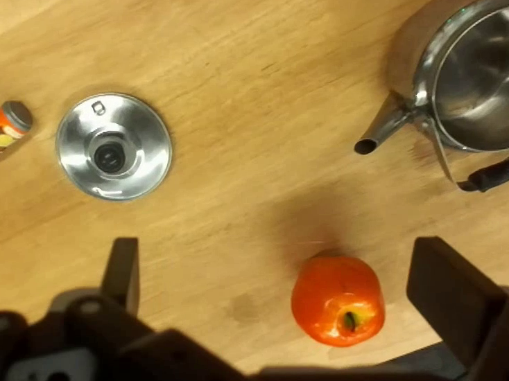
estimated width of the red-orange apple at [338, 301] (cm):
7.4
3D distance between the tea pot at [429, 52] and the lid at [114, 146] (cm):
23.2
